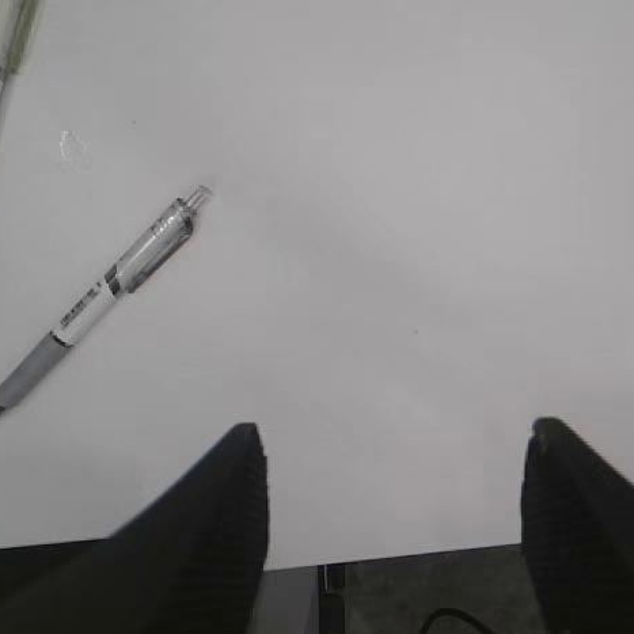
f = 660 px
Find the distance between the pen @ (x=171, y=230) and the camera. I need it in centimeters. Roughly is fine. Leave out the unit.
=> 31
Is the pen @ (x=171, y=230) left or right of the robot hand?
=> left
